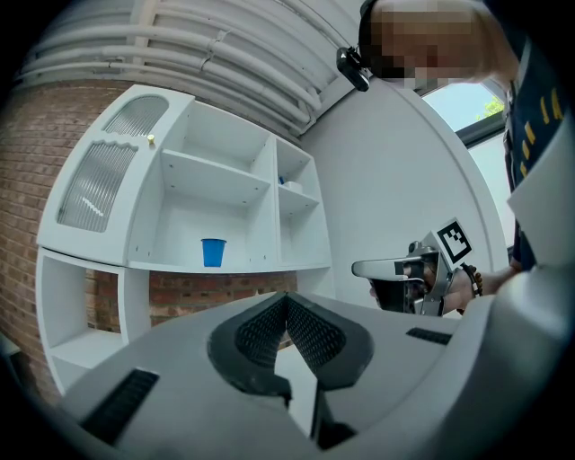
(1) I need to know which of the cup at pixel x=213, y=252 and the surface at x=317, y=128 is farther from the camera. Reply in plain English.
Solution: Of the cup at pixel x=213, y=252 and the surface at x=317, y=128, the more remote from the camera is the surface at x=317, y=128.
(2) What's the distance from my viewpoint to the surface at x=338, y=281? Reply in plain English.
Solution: The surface at x=338, y=281 lies at roughly 88.8 centimetres from the camera.
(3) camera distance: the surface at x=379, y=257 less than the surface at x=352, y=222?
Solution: Yes
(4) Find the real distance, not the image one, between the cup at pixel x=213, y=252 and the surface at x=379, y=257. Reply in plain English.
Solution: Going straight from the cup at pixel x=213, y=252 to the surface at x=379, y=257 covers 83.0 centimetres.
